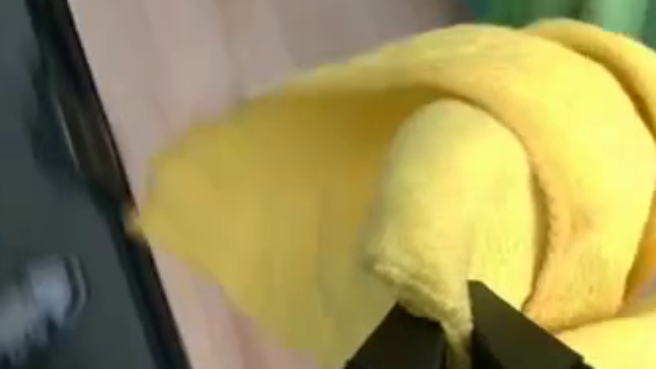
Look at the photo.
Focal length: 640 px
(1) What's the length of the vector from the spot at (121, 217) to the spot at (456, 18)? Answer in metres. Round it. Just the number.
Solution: 0.25
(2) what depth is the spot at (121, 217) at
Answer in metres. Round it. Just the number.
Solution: 0.43
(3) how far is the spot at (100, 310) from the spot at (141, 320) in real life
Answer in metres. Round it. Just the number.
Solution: 0.03
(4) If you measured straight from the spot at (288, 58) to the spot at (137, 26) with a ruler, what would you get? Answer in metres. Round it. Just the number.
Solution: 0.11
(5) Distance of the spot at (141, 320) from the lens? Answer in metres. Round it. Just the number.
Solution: 0.42
